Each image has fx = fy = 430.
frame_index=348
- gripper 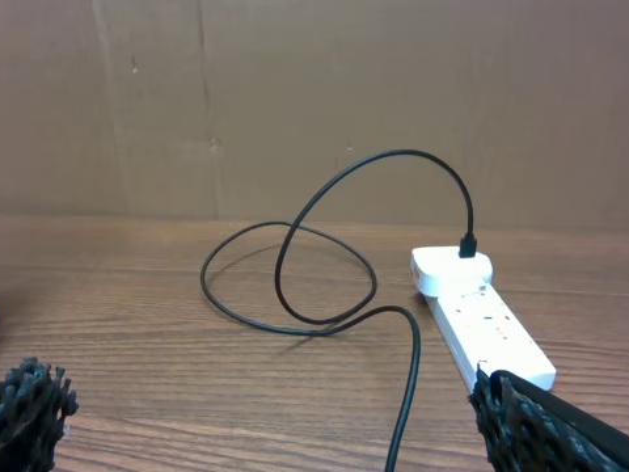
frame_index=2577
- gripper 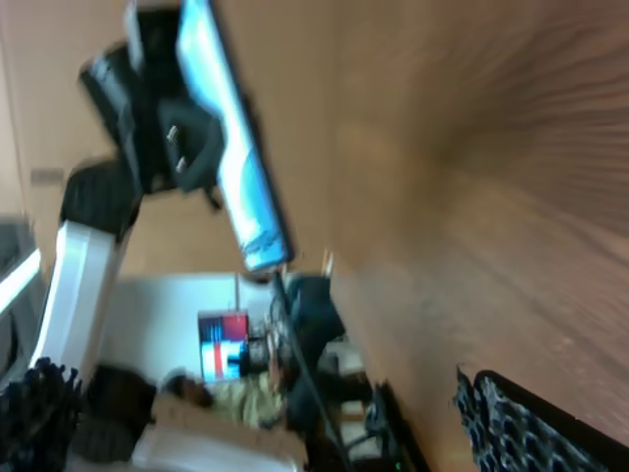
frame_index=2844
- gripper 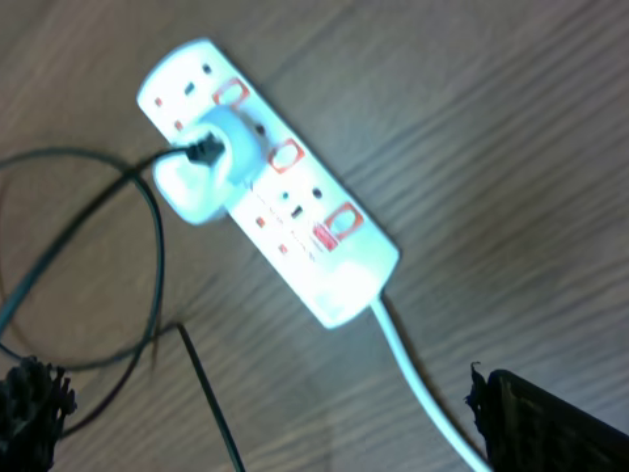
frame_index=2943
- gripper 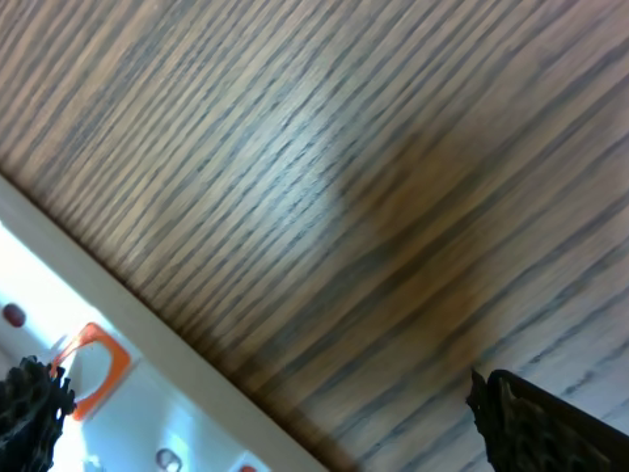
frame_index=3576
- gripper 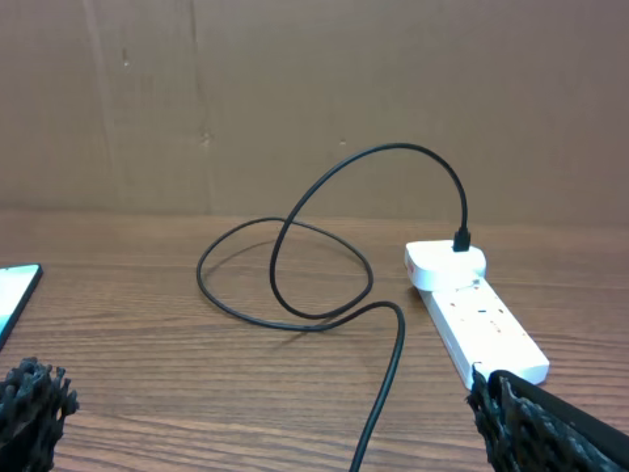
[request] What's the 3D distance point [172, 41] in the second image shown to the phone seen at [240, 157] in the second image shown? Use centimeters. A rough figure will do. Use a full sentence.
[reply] The phone seen at [240, 157] in the second image shown lies at a distance from point [172, 41] in the second image shown of about 12cm.
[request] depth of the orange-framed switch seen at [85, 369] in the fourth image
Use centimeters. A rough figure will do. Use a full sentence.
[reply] The z-distance from the camera to the orange-framed switch seen at [85, 369] in the fourth image is 10cm.
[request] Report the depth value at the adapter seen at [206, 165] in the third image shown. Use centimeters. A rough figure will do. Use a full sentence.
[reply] The adapter seen at [206, 165] in the third image shown is at a depth of 24cm.
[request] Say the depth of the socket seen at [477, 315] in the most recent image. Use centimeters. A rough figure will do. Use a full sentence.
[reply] The z-distance from the camera to the socket seen at [477, 315] in the most recent image is 38cm.
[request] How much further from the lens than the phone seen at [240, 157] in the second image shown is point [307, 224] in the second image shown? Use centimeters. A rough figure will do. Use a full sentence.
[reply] The camera's distance to point [307, 224] in the second image shown is greater than its distance to the phone seen at [240, 157] in the second image shown by 76cm.
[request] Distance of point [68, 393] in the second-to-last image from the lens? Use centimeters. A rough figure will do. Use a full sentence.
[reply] Looking through the camera, point [68, 393] in the second-to-last image is about 9cm away.
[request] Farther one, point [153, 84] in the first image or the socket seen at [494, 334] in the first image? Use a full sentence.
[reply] Ranking point [153, 84] in the first image and the socket seen at [494, 334] in the first image by depth, the farther comes out as point [153, 84] in the first image.
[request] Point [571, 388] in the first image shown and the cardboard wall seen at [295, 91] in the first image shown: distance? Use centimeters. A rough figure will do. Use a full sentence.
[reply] The direct distance between point [571, 388] in the first image shown and the cardboard wall seen at [295, 91] in the first image shown works out to 44cm.
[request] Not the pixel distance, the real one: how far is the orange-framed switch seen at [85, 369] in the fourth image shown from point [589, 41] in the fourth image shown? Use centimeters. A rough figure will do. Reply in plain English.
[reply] Straight-line distance, the orange-framed switch seen at [85, 369] in the fourth image shown to point [589, 41] in the fourth image shown: 14cm.
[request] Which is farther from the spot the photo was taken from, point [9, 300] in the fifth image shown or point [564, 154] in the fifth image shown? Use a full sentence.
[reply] Of point [9, 300] in the fifth image shown and point [564, 154] in the fifth image shown, the camera is farther from point [564, 154] in the fifth image shown.
